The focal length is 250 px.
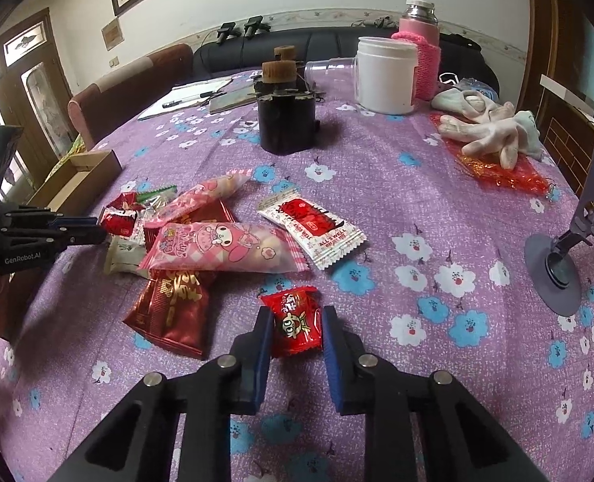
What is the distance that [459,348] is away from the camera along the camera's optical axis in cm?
10.7

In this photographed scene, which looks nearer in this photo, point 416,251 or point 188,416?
point 188,416

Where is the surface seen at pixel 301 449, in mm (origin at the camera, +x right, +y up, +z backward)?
(2, -99, -87)

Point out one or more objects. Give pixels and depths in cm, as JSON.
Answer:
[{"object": "red candy", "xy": [295, 320], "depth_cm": 11.6}]

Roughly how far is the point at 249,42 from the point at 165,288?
5.104 feet

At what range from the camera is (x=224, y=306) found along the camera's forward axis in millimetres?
141

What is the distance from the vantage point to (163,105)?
1.468 feet

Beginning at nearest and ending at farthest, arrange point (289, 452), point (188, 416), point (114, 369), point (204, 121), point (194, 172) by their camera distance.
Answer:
point (188, 416) < point (289, 452) < point (114, 369) < point (194, 172) < point (204, 121)

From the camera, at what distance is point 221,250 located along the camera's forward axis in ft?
0.432

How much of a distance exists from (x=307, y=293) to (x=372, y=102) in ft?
0.934

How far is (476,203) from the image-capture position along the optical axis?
0.168 m

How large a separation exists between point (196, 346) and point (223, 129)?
284mm

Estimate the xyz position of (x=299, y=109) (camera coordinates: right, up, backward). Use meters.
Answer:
(0.002, 0.123, -0.207)

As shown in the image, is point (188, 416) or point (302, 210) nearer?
point (188, 416)

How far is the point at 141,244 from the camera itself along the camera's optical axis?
0.555 ft

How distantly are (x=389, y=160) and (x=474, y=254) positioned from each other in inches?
4.30

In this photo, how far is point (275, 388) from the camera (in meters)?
0.109

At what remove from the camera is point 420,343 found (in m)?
0.113
